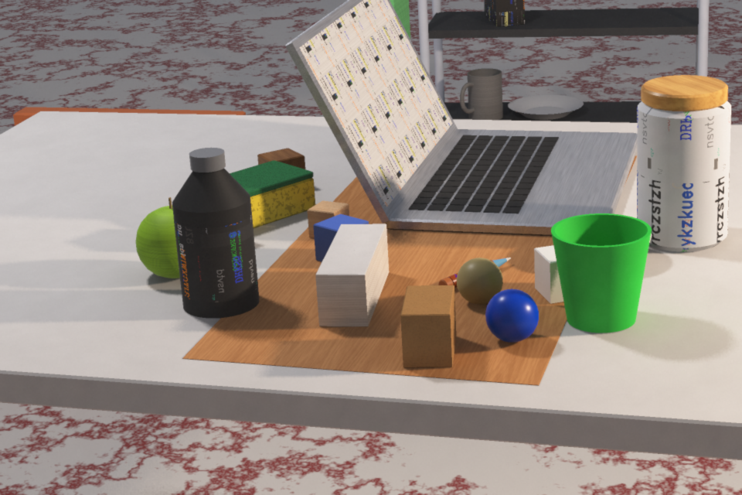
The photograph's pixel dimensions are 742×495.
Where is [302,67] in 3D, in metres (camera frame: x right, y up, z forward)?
(-0.066, 0.173, 1.444)

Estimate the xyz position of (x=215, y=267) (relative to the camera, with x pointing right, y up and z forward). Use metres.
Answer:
(-0.132, -0.017, 1.277)

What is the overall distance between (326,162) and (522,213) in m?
0.32

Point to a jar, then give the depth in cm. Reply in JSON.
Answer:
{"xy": [684, 162], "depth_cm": 134.6}

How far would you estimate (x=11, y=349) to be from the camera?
4.118 feet

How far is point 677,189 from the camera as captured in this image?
1357 millimetres

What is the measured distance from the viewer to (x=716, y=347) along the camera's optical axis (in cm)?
118.2

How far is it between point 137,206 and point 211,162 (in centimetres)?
35.3

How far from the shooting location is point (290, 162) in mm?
1603

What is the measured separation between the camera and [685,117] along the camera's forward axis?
1.33m

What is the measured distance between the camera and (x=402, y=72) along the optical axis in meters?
1.67

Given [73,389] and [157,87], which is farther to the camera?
[157,87]

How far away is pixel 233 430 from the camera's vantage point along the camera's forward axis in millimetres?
2522

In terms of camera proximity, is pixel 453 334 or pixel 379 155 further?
pixel 379 155

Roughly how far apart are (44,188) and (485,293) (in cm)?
62.3

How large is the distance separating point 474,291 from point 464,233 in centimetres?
19.8

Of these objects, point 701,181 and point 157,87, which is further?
point 157,87

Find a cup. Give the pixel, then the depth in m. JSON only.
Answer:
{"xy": [601, 271], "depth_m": 1.191}

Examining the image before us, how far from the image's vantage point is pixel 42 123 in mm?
1942
